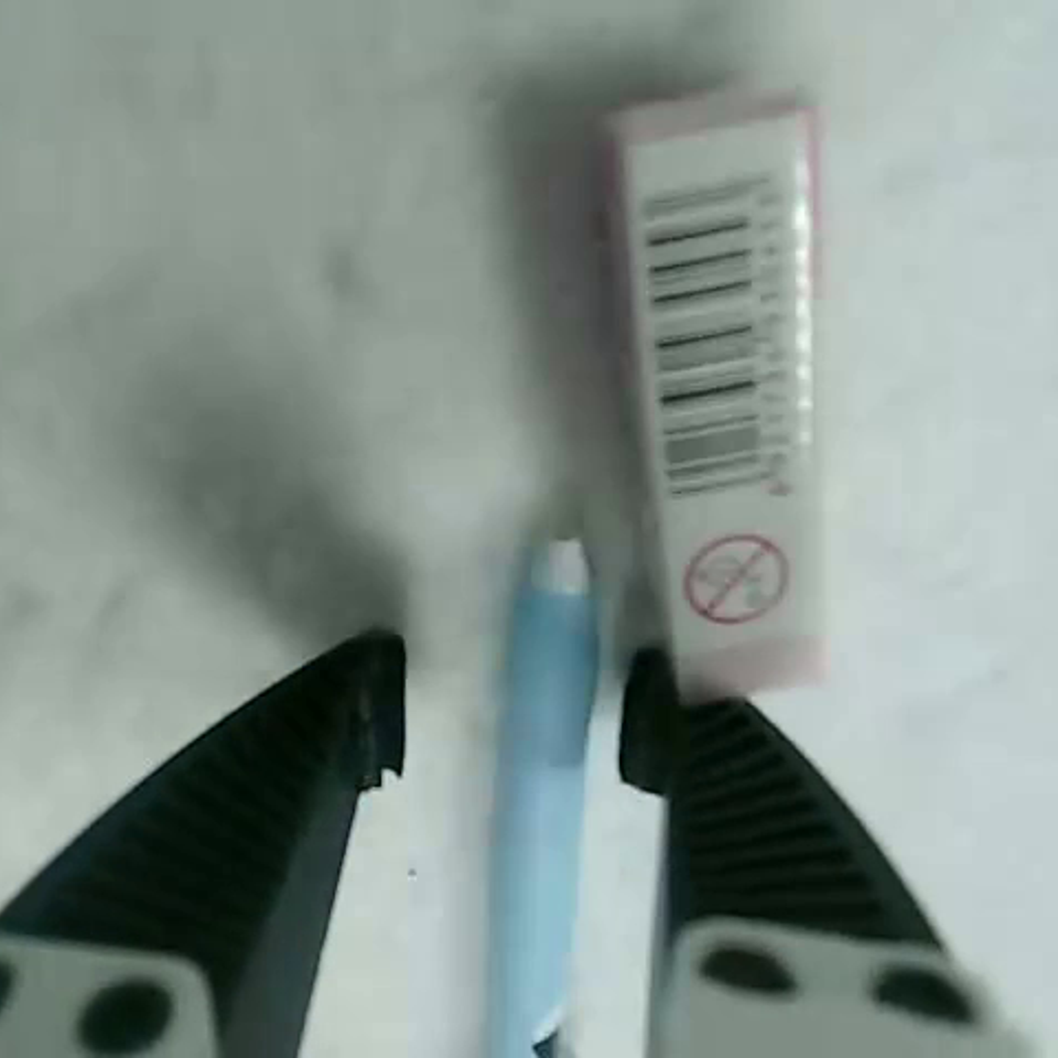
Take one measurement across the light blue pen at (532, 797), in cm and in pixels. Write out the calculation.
Actual size ≈ 1.4 cm
Edges: (494, 794), (582, 802)
Apparent size = sqrt((582 - 494)^2 + (802 - 794)^2) = 88 px
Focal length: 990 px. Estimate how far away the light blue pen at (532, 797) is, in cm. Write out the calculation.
Distance = focal length * actual size / apparent size = 990 * 1.4 / 88 = 15.8 cm
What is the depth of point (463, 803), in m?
0.163
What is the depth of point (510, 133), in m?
0.117
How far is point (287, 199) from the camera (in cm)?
12.0
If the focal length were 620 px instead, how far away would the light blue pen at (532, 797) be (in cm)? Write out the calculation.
Distance = focal length * actual size / apparent size = 620 * 1.4 / 88 = 9.9 cm
